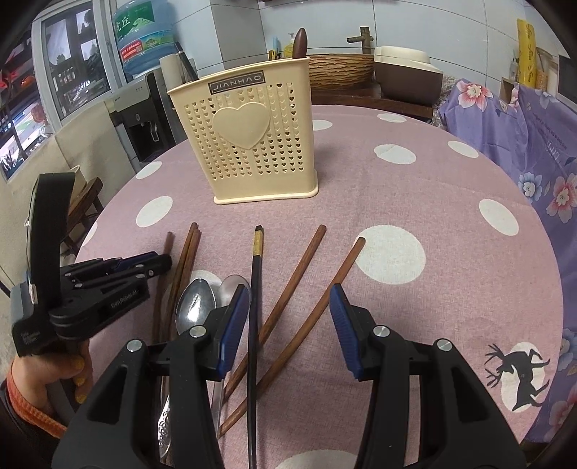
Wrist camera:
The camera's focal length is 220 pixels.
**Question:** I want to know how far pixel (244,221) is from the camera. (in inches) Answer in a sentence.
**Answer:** The distance between the lens and pixel (244,221) is 9.6 inches.

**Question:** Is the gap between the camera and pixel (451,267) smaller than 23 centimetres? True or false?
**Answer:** true

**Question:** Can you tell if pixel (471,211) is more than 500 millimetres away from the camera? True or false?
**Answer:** false

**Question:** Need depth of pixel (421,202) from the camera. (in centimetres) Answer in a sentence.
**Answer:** The estimated depth of pixel (421,202) from the camera is 22.6 centimetres.

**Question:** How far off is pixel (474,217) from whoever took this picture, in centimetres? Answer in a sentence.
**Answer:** From where the picture was taken, pixel (474,217) is about 19.7 centimetres away.

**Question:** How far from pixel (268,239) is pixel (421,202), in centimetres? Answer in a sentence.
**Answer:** From pixel (421,202) to pixel (268,239) it is 18.0 centimetres.

